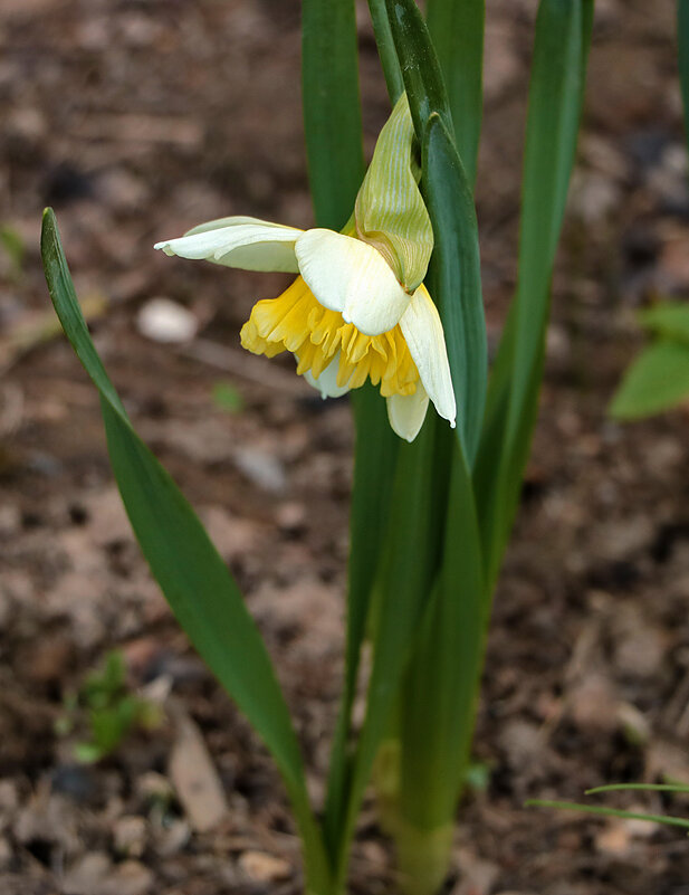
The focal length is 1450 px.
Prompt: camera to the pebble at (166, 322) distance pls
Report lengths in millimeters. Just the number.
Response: 607

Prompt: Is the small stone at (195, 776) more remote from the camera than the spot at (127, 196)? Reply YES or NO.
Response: NO.

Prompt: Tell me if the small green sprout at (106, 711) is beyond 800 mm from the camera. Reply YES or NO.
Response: NO.

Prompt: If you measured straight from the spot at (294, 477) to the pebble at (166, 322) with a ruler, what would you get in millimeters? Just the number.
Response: 104

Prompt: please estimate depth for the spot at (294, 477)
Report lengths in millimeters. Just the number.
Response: 546

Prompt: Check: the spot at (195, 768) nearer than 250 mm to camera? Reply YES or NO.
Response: NO.

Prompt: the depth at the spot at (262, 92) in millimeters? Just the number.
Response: 700

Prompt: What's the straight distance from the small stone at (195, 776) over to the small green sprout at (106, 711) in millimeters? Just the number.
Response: 33

